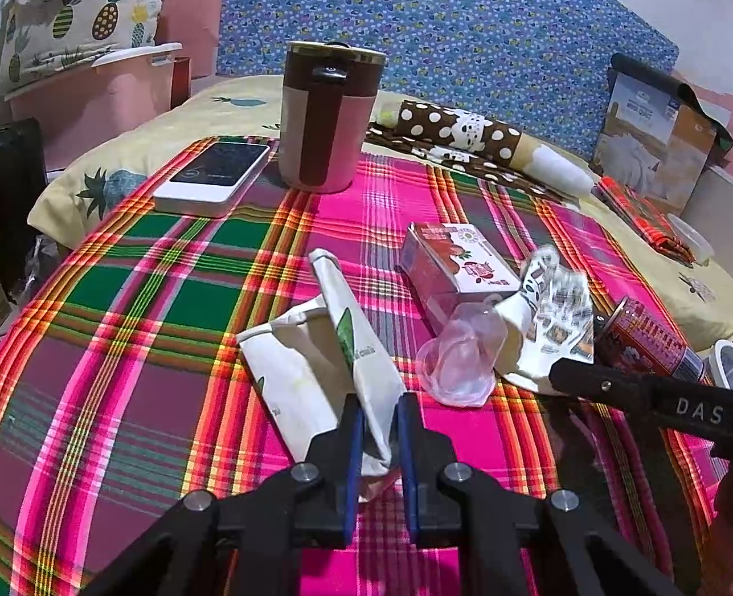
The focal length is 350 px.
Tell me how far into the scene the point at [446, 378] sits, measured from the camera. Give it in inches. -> 6.5
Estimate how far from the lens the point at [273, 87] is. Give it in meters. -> 0.969
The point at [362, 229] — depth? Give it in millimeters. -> 271
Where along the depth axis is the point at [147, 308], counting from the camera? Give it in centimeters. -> 16.8
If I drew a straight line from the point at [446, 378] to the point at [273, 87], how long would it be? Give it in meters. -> 1.135
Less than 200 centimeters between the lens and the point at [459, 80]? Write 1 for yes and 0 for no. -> 1
